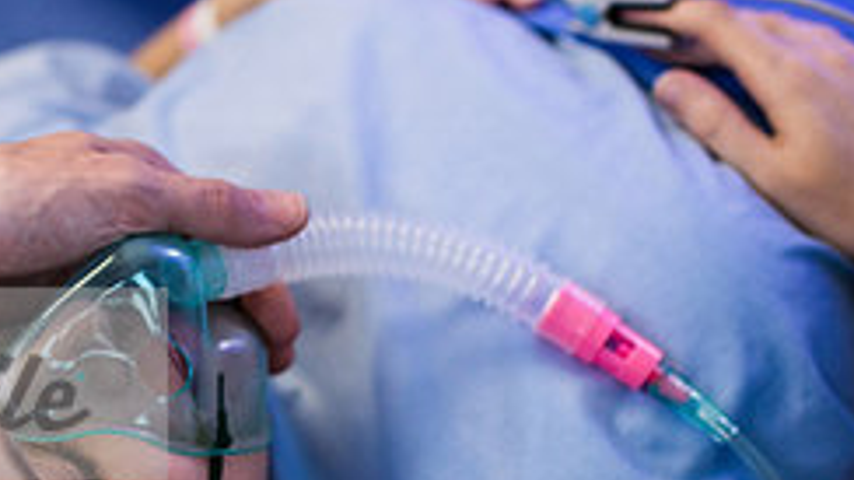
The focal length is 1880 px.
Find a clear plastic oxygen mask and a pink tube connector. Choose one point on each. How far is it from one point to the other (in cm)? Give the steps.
Clear plastic oxygen mask: pixel (138, 355), depth ≈ 59.9 cm
Pink tube connector: pixel (596, 338), depth ≈ 63.8 cm
Offset in the image plane ≈ 15.3 cm
Depth offset = 63.8 - 59.9 = 3.9 cm
Distance = √(offset in the image plane² + depth offset²) = √(15.3² + 3.9²) = 15.8 cm
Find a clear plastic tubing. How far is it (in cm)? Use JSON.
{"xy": [453, 275], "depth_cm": 66.2}
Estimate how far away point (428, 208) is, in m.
0.678
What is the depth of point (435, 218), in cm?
67.5
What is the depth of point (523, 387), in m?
0.658
